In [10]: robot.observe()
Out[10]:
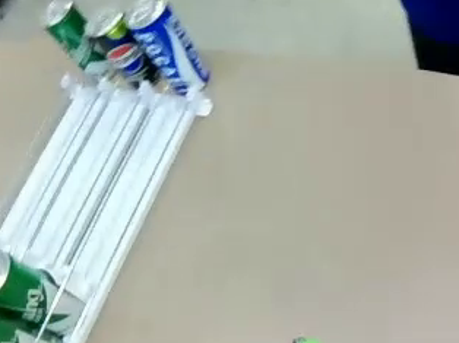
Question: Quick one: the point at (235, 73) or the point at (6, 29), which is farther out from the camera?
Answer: Comparing how far the point at (6, 29) and the point at (235, 73) are from the camera, the farther is the point at (6, 29).

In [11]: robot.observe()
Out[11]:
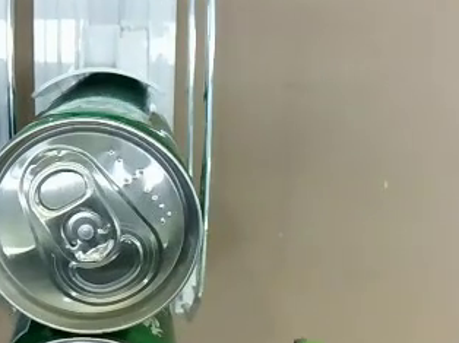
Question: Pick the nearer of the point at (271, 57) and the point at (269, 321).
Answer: Of the point at (269, 321) and the point at (271, 57), the one nearer the lens is the point at (271, 57).

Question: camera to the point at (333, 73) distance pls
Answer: The camera sees the point at (333, 73) at a depth of 10.3 inches.

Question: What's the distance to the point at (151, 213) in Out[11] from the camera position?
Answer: The distance from the camera to the point at (151, 213) in Out[11] comes out to 4.5 inches.

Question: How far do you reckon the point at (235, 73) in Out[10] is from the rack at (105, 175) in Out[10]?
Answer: The straight-line distance between the point at (235, 73) in Out[10] and the rack at (105, 175) in Out[10] is 8.2 inches.

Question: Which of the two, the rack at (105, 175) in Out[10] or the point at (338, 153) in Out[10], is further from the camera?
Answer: Between the rack at (105, 175) in Out[10] and the point at (338, 153) in Out[10], the greater distance from the camera belongs to the rack at (105, 175) in Out[10].

